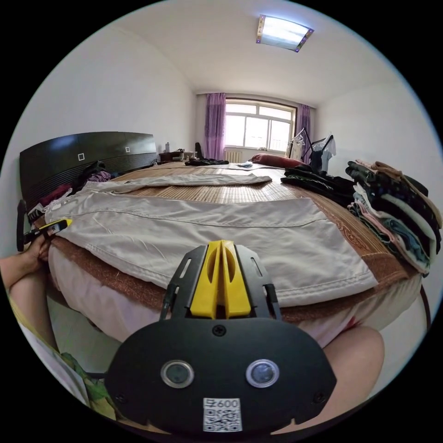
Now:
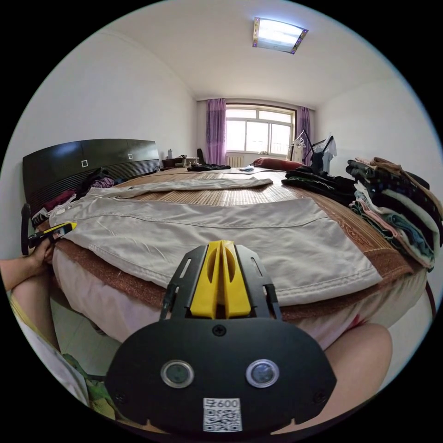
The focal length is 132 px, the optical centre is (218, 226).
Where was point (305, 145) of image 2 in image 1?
[304, 142]
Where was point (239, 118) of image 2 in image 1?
[239, 113]
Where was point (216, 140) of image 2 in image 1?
[215, 134]
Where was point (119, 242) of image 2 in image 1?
[116, 240]
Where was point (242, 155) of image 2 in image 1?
[240, 151]
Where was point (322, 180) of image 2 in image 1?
[321, 180]
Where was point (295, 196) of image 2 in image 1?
[294, 195]
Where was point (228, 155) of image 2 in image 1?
[226, 150]
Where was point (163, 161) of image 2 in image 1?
[160, 155]
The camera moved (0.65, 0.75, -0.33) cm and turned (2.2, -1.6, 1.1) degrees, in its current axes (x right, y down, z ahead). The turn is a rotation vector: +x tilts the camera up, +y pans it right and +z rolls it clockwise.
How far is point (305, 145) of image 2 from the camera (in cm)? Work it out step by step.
Match in image 1: (304, 142)
Lens distortion: too large to triangulate
Depth ≈ 237.9 cm
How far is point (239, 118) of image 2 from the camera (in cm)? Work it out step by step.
Match in image 1: (239, 113)
Lens distortion: too large to triangulate
Depth ≈ 348.3 cm
